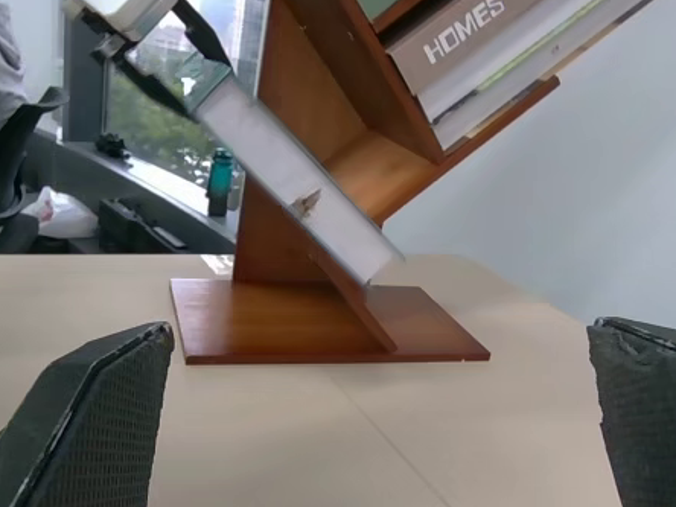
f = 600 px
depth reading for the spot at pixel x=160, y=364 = 9.6 cm
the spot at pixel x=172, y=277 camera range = 61.5 cm
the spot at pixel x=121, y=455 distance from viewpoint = 7.7 cm
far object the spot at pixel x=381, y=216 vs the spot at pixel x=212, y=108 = the spot at pixel x=381, y=216
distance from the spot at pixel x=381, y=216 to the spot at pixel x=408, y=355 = 12.4 cm
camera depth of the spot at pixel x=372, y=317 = 49.7 cm
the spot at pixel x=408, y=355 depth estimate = 51.3 cm
